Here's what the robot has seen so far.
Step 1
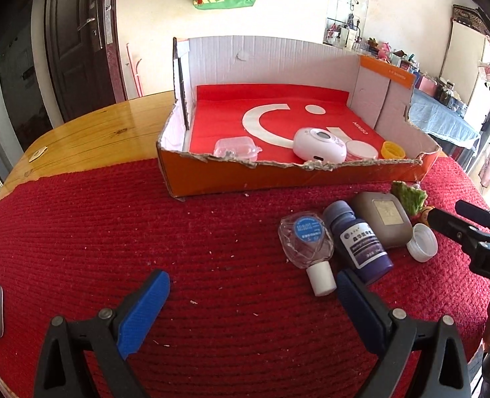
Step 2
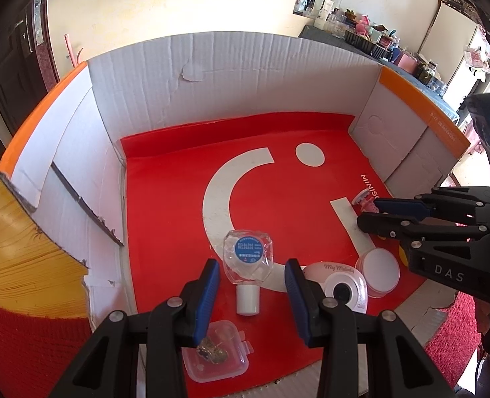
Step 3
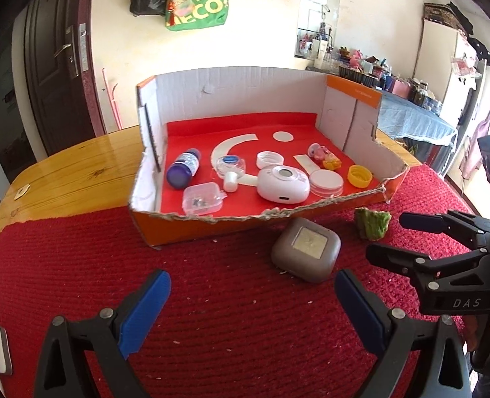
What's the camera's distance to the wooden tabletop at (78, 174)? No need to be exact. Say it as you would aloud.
Twenty-six centimetres
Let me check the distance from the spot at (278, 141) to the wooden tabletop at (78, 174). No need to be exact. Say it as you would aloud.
Thirty-three centimetres
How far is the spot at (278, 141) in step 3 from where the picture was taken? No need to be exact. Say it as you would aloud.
Thirty centimetres
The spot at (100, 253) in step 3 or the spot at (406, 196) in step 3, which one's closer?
The spot at (100, 253) in step 3
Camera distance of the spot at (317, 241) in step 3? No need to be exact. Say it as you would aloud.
Fifteen centimetres
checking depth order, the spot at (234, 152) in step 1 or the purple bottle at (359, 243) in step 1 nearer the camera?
The purple bottle at (359, 243) in step 1
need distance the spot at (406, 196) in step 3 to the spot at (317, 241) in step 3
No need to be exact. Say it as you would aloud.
Nineteen centimetres
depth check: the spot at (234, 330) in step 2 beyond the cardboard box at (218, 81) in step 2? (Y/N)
N
